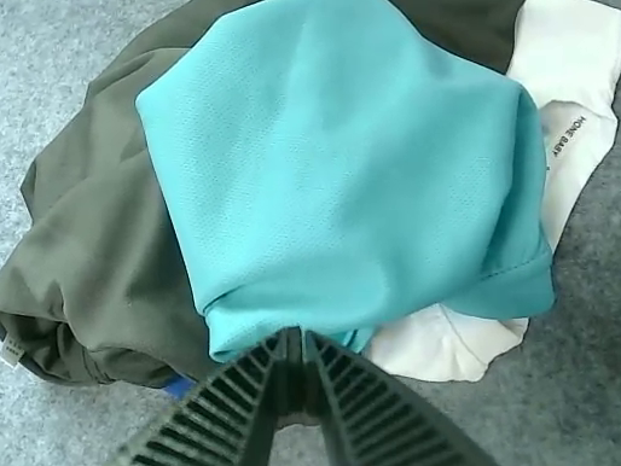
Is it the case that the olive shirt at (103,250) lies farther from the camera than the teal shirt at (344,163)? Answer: yep
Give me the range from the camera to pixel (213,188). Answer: approximately 208 millimeters
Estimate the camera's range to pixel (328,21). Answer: approximately 220 millimeters
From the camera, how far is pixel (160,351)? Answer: approximately 217 millimeters
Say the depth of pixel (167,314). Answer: approximately 226 millimeters
